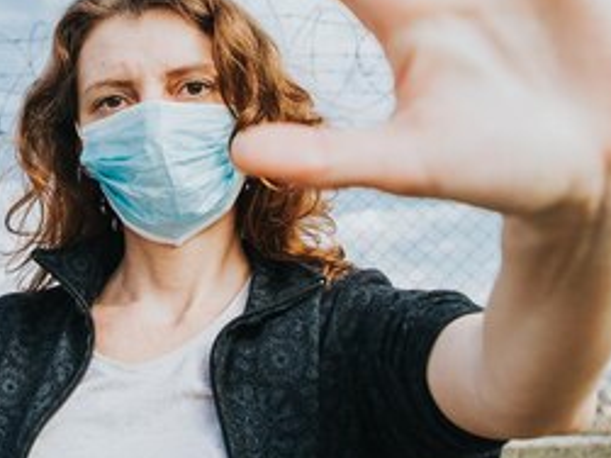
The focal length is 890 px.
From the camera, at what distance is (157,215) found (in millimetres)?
1772

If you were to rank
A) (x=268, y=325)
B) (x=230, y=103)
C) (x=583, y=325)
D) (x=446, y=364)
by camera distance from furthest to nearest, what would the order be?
(x=230, y=103) > (x=268, y=325) > (x=446, y=364) > (x=583, y=325)

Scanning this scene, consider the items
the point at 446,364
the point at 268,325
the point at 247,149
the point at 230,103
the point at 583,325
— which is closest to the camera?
the point at 247,149

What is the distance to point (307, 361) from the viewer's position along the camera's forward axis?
147 centimetres

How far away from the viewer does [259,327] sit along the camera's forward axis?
1546mm

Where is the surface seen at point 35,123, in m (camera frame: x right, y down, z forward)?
(-0.64, -0.25, 2.05)

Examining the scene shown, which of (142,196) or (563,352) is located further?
(142,196)

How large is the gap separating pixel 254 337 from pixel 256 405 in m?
0.13

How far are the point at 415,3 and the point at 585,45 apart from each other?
0.46 feet

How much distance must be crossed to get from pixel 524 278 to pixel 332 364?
595 millimetres

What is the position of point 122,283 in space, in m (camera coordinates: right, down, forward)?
(-0.38, 0.11, 1.83)

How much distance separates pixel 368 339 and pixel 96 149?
0.71 metres

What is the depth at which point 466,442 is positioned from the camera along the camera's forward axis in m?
1.23

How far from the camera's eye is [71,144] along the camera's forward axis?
2.03 meters

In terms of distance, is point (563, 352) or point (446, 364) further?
point (446, 364)

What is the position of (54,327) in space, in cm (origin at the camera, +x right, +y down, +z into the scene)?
(-49, 19, 172)

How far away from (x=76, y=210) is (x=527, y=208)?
1393mm

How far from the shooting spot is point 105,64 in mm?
1771

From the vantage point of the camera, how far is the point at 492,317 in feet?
3.31

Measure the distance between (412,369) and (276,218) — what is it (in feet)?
2.07

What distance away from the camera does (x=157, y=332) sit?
1662mm

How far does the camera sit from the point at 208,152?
1759 millimetres
